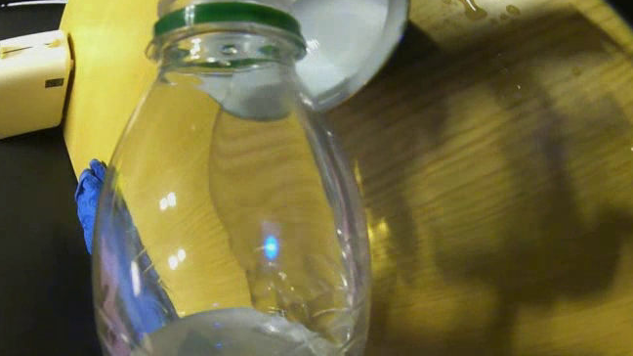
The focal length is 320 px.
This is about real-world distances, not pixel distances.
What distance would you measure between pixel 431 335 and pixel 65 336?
44.3 cm

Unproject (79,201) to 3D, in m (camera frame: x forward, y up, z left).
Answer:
(0.345, -0.024, 0.327)

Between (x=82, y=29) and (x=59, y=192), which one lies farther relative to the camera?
(x=59, y=192)

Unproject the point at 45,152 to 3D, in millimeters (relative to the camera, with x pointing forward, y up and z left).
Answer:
(416, 85, 483)

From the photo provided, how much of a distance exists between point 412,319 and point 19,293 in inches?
18.47

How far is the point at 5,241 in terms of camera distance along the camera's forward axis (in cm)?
27.5

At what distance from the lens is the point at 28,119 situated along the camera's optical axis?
365 millimetres

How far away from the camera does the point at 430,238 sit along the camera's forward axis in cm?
11.9

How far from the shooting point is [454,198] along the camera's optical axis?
111 mm

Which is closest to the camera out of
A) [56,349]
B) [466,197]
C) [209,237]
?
[209,237]

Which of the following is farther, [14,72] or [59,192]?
[59,192]

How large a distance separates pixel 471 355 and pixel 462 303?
3.1 centimetres

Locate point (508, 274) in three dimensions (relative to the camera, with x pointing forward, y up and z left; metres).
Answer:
(0.098, -0.035, -0.076)

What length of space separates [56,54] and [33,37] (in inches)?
2.75

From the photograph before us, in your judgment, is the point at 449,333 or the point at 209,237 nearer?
the point at 209,237

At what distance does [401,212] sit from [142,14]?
0.900ft

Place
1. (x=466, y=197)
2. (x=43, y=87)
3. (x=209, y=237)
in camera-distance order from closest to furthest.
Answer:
1. (x=209, y=237)
2. (x=466, y=197)
3. (x=43, y=87)

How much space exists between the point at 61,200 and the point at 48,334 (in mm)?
262

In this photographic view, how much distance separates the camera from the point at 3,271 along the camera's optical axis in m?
0.247

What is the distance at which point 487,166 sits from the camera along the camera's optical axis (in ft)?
0.331

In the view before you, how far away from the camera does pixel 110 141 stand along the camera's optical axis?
30.6 cm

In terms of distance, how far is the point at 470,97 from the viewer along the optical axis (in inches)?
3.94

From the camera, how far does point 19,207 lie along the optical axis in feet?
1.059
